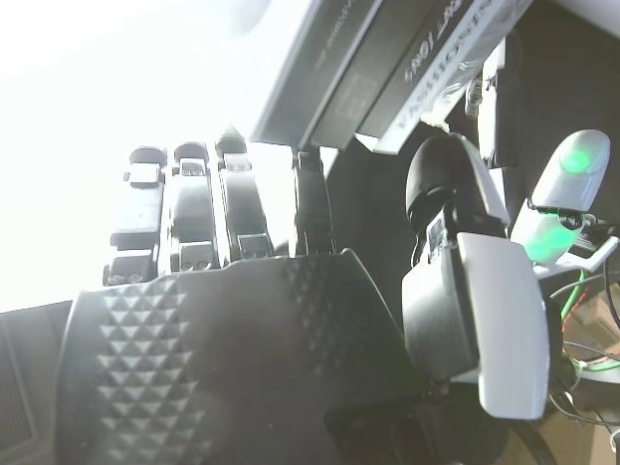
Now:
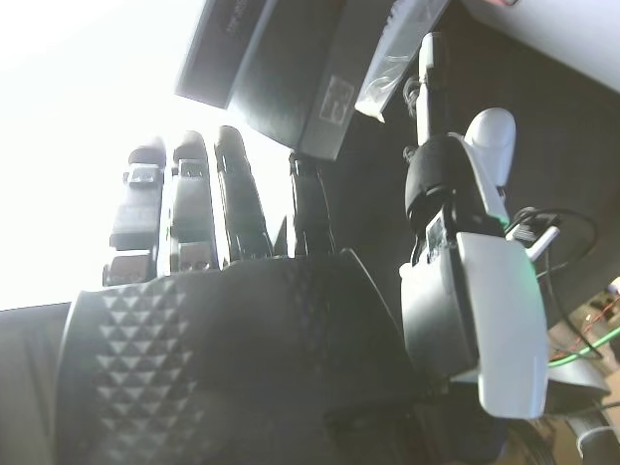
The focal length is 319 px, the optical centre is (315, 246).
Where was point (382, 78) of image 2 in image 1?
[454, 85]
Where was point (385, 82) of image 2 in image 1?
[456, 89]
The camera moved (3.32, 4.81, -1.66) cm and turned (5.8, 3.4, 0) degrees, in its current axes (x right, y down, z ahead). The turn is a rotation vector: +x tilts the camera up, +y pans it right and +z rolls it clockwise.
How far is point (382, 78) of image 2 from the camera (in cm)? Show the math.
Same point in image 1: (454, 85)
Lens distortion: small
With the camera's turn undone = (454, 85) rotated by (-5.8, -3.4, 0) degrees = (427, 127)
Disparity in y = 127 - 78 = 49 px
Pixels from centre = 127 - 246 = -119 px
Depth = (focal length * move down - pixels from centre * move ahead) / disparity = (319 * 4.81 - (-119) * (-1.66)) / 49 = (1534.39 - 197.54) / 49 = 1336.85 / 49 = 27.3 cm
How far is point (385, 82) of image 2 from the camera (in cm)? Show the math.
Same point in image 1: (456, 89)
Lens distortion: small
With the camera's turn undone = (456, 89) rotated by (-5.8, -3.4, 0) degrees = (429, 130)
Disparity in y = 130 - 82 = 48 px
Pixels from centre = 130 - 246 = -116 px
Depth = (focal length * move down - pixels from centre * move ahead) / disparity = (319 * 4.81 - (-116) * (-1.66)) / 48 = (1534.39 - 192.56) / 48 = 1341.83 / 48 = 28.0 cm
